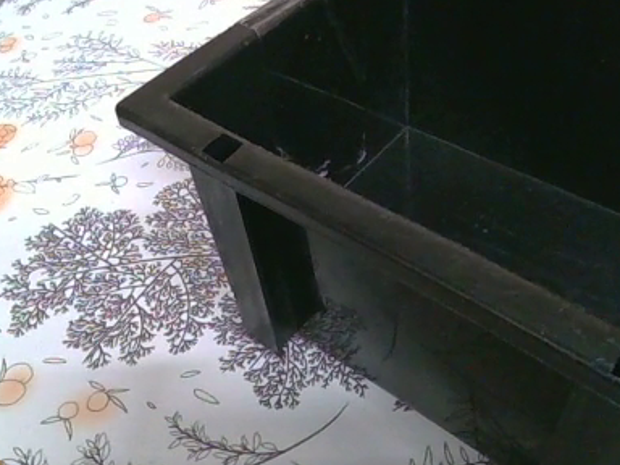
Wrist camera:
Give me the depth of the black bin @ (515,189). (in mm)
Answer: It's roughly 222 millimetres from the lens.
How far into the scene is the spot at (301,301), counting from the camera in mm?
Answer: 176 millimetres or so.
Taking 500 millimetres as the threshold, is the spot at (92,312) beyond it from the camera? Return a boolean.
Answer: false
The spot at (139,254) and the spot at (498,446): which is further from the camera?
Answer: That's the spot at (139,254).
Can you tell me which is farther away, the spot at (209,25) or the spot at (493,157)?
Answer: The spot at (209,25) is deeper.
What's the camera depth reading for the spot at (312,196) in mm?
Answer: 123 millimetres from the camera.
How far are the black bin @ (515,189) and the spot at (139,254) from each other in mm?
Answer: 136 millimetres or so.
